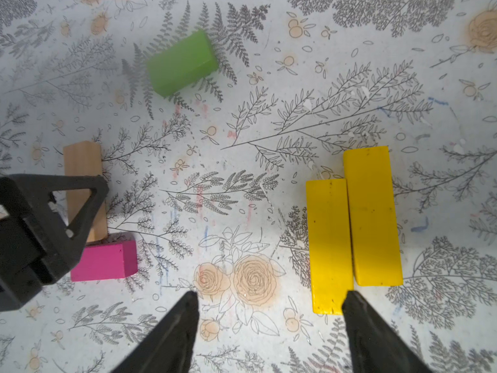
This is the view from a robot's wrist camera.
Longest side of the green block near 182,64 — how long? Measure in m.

0.065 metres

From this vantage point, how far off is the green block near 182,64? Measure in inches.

7.6 inches

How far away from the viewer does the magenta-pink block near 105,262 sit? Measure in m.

0.194 metres

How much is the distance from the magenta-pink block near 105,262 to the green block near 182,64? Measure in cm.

17.9 centimetres

